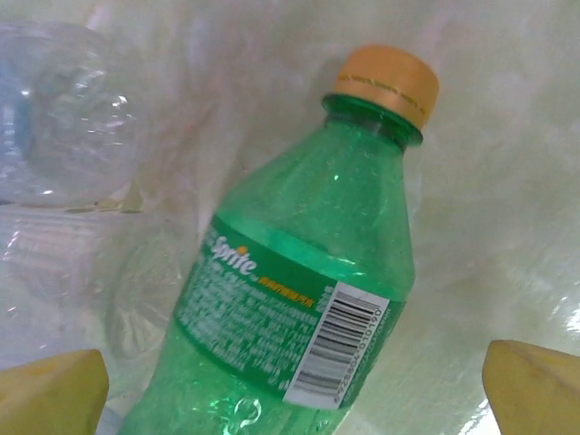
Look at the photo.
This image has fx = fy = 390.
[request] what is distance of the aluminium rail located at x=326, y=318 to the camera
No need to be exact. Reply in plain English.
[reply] I'd need a view that shows the aluminium rail, and this one doesn't.
